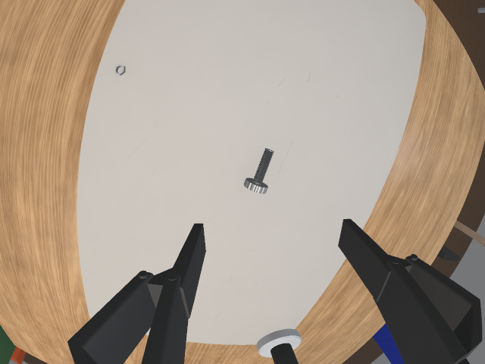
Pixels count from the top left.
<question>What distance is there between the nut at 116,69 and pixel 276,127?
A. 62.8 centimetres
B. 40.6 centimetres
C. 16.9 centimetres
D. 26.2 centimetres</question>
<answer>C. 16.9 centimetres</answer>
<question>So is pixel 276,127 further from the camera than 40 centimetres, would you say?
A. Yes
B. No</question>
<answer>B. No</answer>
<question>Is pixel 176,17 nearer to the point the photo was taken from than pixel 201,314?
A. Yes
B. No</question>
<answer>A. Yes</answer>
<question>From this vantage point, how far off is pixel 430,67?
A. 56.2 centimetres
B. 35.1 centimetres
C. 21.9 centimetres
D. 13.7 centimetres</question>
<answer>C. 21.9 centimetres</answer>
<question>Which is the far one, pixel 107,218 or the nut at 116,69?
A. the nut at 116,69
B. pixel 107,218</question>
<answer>B. pixel 107,218</answer>
